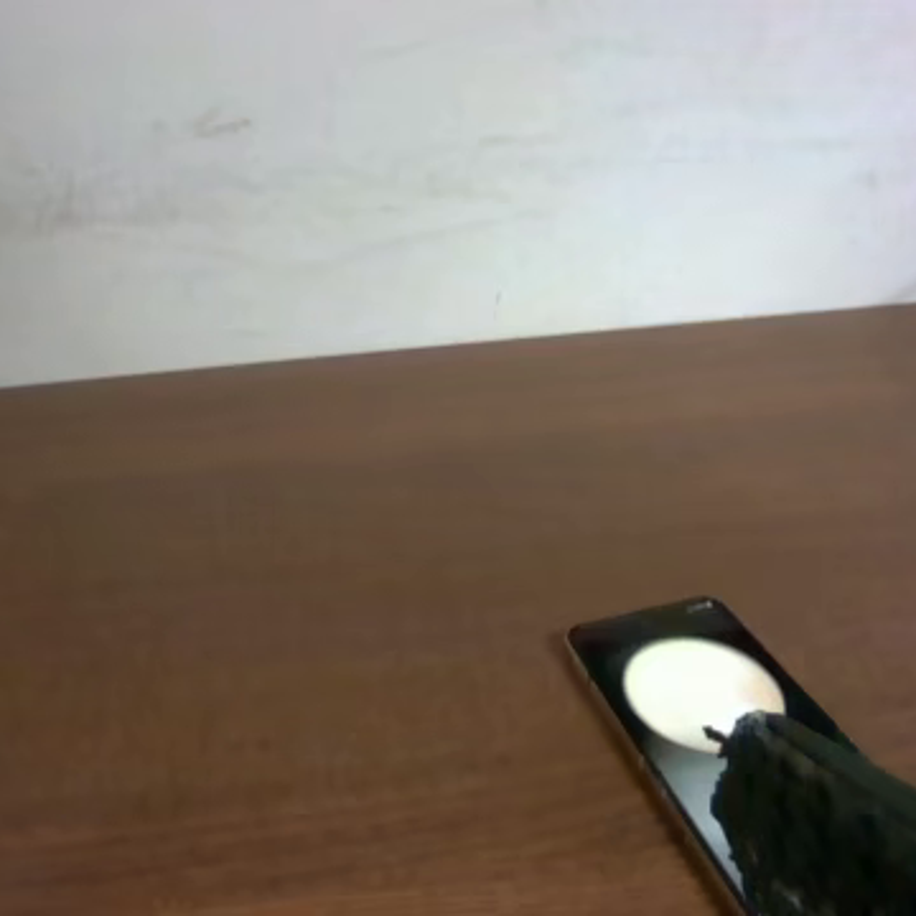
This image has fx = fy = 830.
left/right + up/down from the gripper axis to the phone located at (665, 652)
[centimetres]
Right by 12.3 centimetres, down by 14.3 centimetres
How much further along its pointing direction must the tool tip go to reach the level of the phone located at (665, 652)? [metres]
Around 0.193 metres
